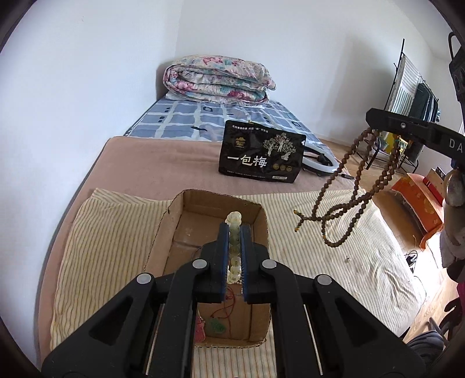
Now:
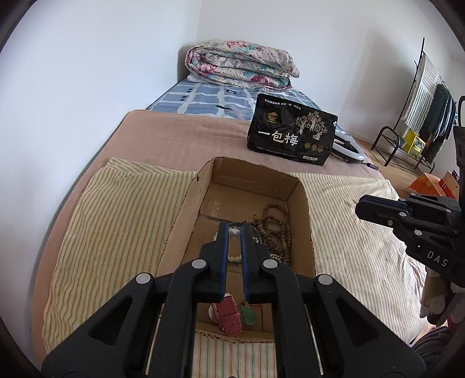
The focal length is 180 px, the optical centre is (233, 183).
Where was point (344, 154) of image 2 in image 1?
[315, 169]
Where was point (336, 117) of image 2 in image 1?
[304, 136]
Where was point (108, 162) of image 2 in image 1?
[93, 193]
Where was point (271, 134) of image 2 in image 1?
[240, 159]
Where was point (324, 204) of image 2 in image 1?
[291, 222]
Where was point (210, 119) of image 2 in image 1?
[184, 144]
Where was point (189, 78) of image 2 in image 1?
[167, 95]
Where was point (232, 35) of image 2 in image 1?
[210, 49]
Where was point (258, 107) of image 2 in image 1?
[226, 134]
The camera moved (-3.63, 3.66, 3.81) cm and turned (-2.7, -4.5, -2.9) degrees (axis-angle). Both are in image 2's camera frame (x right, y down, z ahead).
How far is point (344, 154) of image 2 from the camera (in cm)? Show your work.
Same point in image 1: (315, 169)
Lens distortion: too large to triangulate
Depth: about 51.4 cm
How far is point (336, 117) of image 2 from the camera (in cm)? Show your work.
Same point in image 1: (304, 136)
Lens distortion: too large to triangulate
Depth: about 40.7 cm
